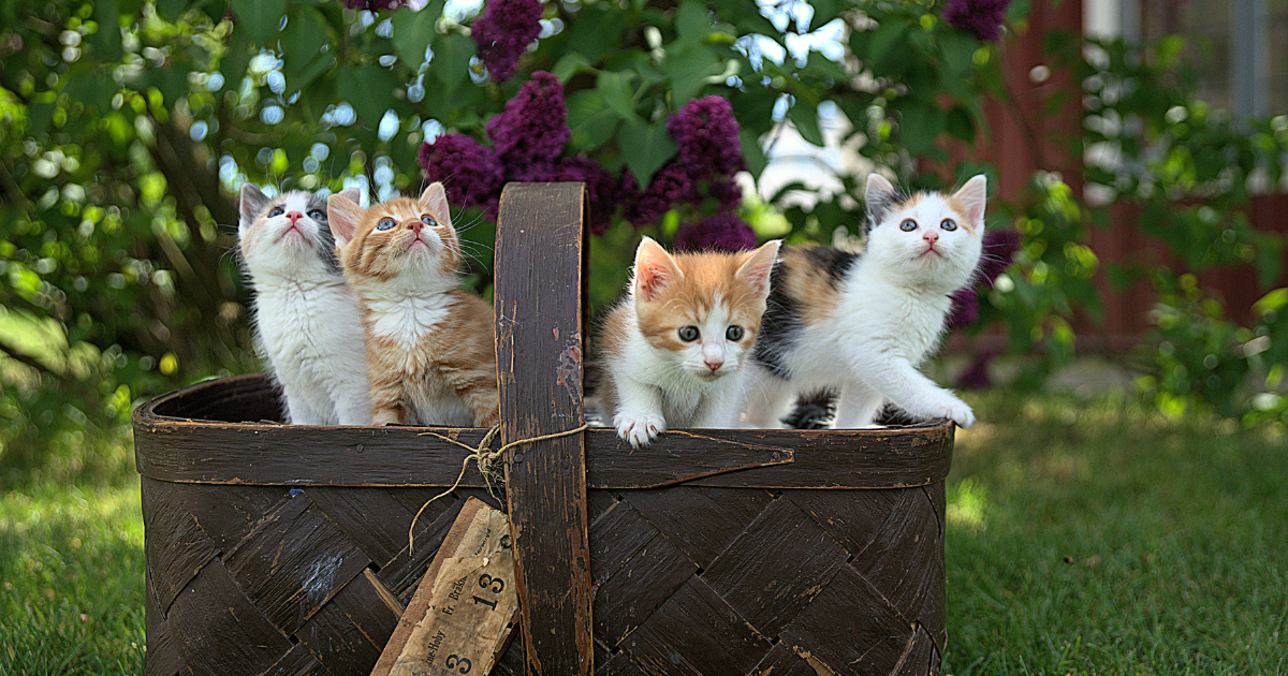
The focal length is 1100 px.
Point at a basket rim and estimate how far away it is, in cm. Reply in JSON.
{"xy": [442, 457], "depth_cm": 59.2}
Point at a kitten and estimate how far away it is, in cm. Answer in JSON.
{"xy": [869, 310], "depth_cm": 68.9}
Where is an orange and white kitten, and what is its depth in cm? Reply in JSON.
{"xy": [418, 311], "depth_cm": 66.6}
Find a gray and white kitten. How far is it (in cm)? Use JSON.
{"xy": [304, 307], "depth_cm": 69.1}
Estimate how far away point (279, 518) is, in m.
0.60
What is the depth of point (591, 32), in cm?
85.3
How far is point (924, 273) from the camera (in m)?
0.69
